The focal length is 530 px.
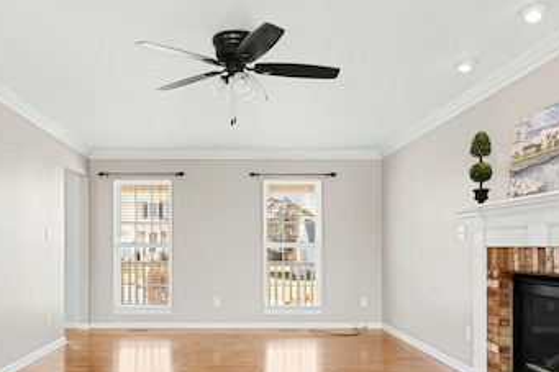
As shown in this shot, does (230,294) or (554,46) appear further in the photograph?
(230,294)

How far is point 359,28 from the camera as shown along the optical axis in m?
3.48

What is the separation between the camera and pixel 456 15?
10.9 feet

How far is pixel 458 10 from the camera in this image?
10.7 feet

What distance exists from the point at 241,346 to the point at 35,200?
278 centimetres

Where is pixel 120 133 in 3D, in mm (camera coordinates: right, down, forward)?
(-1916, -611, 6413)

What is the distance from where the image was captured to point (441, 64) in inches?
165

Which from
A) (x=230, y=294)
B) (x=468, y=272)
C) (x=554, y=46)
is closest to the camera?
(x=554, y=46)

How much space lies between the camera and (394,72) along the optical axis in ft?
14.3

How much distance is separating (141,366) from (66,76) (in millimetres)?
2767

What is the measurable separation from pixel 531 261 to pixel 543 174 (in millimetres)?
589

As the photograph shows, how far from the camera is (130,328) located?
285 inches

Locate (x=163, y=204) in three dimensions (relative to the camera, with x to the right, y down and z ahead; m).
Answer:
(-1.68, 0.28, 7.59)

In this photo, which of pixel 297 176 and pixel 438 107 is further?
pixel 297 176

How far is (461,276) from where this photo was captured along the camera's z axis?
16.4 ft

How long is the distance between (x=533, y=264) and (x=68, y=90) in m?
3.96

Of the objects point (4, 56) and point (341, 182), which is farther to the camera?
point (341, 182)

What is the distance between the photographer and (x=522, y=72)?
4.10 m

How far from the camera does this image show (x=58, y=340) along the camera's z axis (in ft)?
19.4

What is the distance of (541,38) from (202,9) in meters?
2.20

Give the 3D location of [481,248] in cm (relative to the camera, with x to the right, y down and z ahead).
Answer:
(161, 51, 434)

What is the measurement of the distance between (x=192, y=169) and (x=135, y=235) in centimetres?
125

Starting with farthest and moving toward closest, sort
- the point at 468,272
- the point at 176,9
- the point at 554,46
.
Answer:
the point at 468,272 > the point at 554,46 > the point at 176,9
